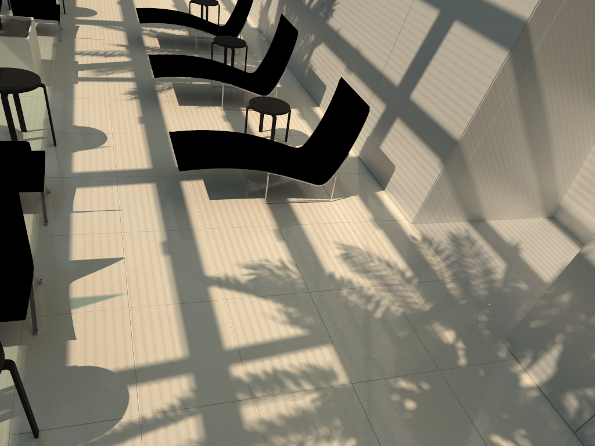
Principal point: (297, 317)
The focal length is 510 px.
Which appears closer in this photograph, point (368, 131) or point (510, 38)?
point (510, 38)

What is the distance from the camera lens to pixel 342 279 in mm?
5071

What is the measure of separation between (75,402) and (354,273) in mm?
2870

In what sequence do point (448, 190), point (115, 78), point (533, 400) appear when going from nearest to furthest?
point (533, 400) → point (448, 190) → point (115, 78)

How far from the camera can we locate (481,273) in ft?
18.0

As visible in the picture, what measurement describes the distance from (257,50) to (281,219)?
20.0 feet

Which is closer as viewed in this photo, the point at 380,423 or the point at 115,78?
the point at 380,423

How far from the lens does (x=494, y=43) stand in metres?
5.04

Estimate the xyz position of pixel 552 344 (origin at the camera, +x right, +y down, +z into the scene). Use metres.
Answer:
(2.14, 0.23, 4.26)

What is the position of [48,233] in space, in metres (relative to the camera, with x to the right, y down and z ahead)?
(-2.42, -0.81, 4.92)

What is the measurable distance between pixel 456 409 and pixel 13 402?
10.8 ft

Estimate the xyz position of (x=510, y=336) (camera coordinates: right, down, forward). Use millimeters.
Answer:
(1955, 177, 4650)

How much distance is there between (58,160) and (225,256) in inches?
101

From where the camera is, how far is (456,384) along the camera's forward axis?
4249mm

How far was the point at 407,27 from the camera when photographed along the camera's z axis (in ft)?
20.8

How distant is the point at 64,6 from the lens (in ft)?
34.0

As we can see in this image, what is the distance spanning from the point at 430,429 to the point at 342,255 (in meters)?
2.20

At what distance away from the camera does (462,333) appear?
15.5 feet

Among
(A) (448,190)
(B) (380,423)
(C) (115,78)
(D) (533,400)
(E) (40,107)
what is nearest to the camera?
(B) (380,423)

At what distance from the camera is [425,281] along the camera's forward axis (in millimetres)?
5244

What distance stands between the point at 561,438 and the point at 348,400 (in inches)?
67.1

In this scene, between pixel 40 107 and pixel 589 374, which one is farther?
pixel 40 107

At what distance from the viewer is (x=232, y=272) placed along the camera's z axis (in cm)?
490
